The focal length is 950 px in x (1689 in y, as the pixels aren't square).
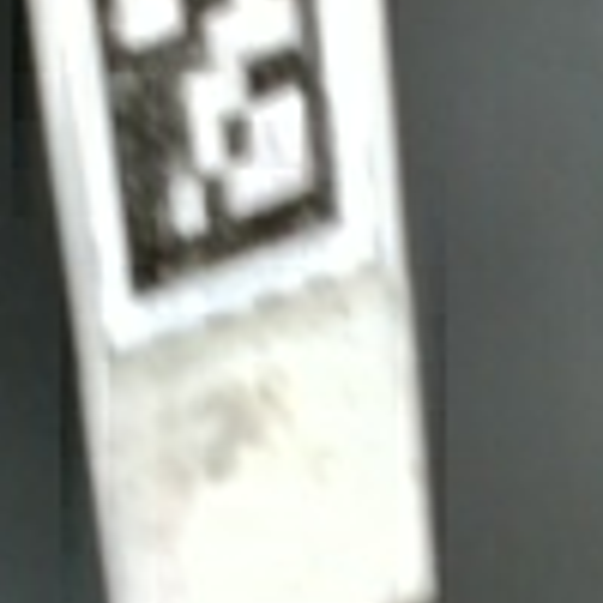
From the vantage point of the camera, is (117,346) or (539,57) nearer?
(117,346)

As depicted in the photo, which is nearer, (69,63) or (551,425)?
(69,63)

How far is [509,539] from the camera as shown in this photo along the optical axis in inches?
5.09

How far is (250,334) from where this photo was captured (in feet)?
0.280

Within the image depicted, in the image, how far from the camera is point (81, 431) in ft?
0.383

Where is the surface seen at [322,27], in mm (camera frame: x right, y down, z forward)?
(2, -13, 83)

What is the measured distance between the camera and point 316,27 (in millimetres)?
83

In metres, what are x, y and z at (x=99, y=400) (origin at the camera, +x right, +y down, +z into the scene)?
(-0.018, 0.005, 0.084)

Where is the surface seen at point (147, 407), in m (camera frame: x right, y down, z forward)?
(-0.014, 0.005, 0.084)

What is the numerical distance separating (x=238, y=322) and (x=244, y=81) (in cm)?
1.2

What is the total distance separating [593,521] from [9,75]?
82 millimetres

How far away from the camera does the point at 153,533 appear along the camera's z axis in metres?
0.086

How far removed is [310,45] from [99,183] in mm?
19

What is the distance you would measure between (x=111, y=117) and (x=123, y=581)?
24mm

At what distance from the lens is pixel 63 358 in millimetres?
115

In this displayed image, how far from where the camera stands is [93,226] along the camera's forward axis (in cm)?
8.2

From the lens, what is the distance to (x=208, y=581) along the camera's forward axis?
8.8cm

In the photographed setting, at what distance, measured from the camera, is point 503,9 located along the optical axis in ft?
0.395

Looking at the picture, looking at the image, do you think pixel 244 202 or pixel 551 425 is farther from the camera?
pixel 551 425

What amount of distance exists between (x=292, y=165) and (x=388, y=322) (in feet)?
0.040
